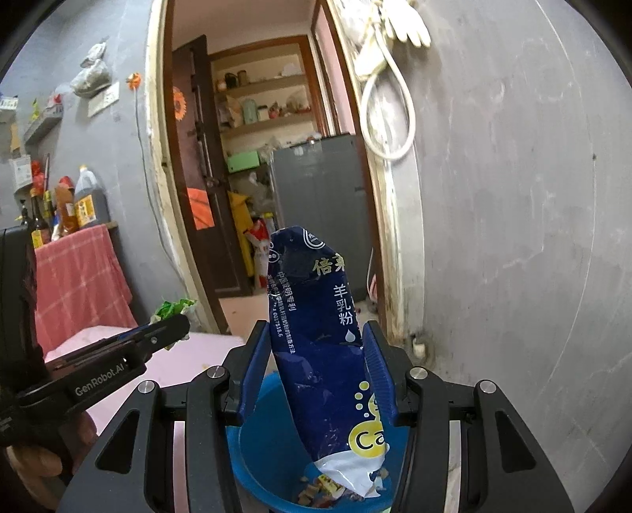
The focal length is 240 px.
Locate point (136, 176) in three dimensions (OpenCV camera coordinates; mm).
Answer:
(-591, -289, 616)

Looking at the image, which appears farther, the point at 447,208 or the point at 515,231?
the point at 447,208

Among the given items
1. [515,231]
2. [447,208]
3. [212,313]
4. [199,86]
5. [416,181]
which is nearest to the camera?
[515,231]

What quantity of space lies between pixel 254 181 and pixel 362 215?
0.871 metres

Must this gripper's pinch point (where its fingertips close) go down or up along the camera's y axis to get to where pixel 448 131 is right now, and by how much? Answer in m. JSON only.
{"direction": "up", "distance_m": 0.370}

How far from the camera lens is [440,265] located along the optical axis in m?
0.699

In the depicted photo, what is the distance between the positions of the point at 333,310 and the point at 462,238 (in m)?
0.586

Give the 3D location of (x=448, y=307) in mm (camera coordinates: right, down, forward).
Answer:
(430, 143, 683)

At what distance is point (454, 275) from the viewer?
24.64 inches

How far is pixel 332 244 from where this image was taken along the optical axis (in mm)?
1155

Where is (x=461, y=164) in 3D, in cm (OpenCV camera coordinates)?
(36.0, -24.0, 47.7)

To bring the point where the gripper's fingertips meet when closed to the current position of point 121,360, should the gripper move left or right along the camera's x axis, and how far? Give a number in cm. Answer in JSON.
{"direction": "left", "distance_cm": 9.7}

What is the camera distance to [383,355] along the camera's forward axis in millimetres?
91

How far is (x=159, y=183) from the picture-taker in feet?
2.110

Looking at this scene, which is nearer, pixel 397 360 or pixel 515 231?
pixel 397 360

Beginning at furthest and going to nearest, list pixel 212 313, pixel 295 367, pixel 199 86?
1. pixel 199 86
2. pixel 212 313
3. pixel 295 367

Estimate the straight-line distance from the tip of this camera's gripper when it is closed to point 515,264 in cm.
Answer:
47.9

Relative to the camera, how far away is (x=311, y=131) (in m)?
1.827

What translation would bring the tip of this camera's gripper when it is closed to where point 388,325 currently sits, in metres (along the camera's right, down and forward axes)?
(0.303, 0.214, 0.798)

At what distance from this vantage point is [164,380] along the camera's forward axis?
266mm

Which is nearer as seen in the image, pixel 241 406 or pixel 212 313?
pixel 241 406

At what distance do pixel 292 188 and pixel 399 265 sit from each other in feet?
1.870

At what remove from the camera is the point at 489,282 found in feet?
1.528

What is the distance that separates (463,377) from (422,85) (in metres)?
0.891

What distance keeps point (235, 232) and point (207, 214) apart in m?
0.222

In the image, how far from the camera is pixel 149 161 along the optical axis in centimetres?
61.2

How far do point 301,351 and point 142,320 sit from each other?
93.6 centimetres
